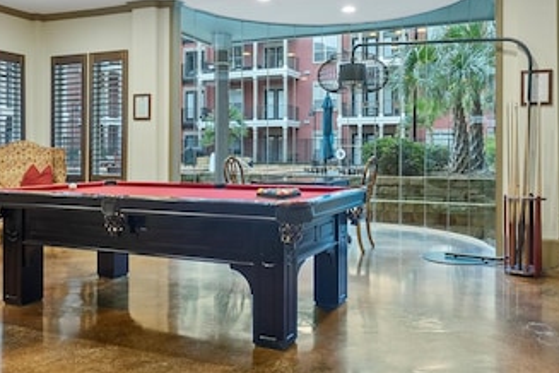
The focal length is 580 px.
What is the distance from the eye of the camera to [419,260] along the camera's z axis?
5961 mm

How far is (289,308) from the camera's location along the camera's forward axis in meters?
3.52

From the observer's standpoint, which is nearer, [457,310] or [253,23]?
[457,310]

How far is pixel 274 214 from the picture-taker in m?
3.29

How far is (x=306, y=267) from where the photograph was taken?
19.0 feet

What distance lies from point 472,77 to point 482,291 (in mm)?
3748

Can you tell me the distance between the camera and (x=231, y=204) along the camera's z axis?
3.41 m

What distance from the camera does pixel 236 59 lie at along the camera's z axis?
911 centimetres

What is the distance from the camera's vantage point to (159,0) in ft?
24.5

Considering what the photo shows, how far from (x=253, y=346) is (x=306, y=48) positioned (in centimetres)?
635

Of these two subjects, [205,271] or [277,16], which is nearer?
[205,271]

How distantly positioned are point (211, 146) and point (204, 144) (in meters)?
0.13

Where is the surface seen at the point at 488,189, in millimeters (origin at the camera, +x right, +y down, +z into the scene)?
(2693, 20, 7547)

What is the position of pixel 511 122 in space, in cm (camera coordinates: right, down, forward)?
(228, -64, 569)

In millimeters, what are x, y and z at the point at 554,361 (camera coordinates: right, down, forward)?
(1506, 950, 3274)

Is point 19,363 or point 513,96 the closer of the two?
point 19,363

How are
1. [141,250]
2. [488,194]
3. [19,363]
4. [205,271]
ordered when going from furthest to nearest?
[488,194] > [205,271] > [141,250] > [19,363]

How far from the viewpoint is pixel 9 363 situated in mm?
3262

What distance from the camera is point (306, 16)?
8131mm

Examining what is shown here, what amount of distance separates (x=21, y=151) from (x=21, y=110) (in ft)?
2.93

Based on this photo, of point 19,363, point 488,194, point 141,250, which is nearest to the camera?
point 19,363

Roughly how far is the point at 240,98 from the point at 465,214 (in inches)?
149

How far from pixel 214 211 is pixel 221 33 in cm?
605
